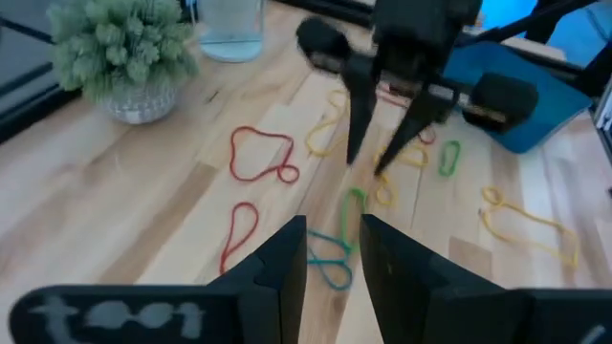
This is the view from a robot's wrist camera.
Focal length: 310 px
How much farther the spot at pixel (473, 162) is than the spot at pixel (120, 71) from the camera: 11.6 cm.
Relative to the camera, the spot at pixel (585, 156) sits at a depth of 46.6 cm.
The spot at pixel (521, 105) appears at a camera distance of 20.9 cm.
Out of the spot at pixel (38, 49) and the spot at pixel (251, 94), closest to the camera is the spot at pixel (251, 94).
